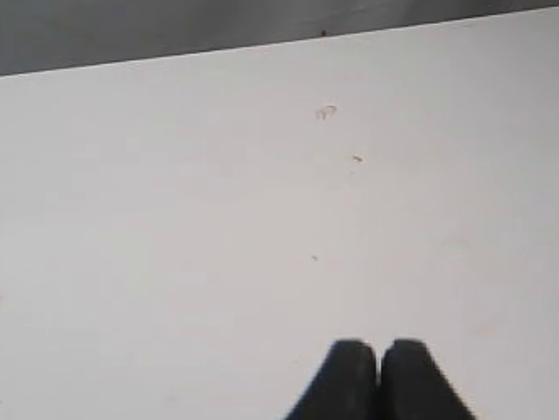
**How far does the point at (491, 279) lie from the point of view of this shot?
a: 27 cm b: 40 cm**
b

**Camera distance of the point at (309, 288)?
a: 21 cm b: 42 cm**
b

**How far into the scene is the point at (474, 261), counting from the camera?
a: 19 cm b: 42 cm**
b

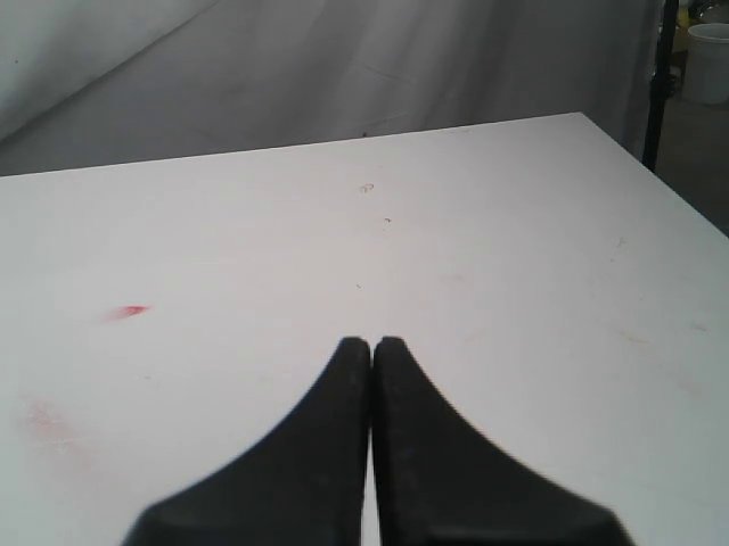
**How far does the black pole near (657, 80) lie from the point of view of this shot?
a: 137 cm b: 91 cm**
b

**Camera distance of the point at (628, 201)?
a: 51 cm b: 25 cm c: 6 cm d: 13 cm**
a

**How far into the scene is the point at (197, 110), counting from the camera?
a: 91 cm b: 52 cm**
a

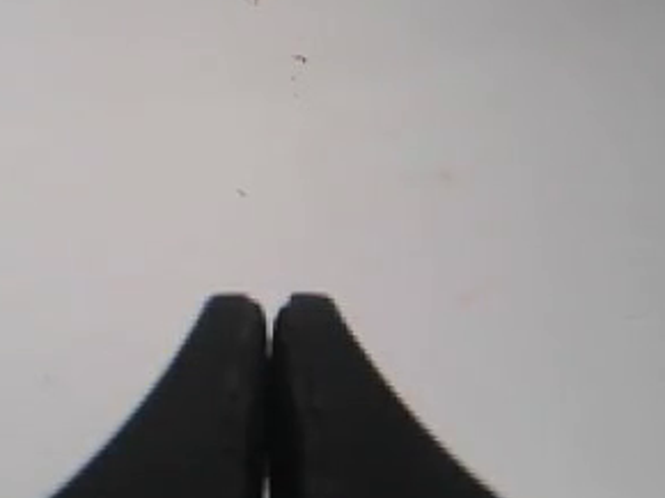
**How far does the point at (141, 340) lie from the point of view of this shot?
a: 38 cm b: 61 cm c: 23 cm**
a

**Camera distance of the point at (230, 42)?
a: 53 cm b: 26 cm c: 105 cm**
a

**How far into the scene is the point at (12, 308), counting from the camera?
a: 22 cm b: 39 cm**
b

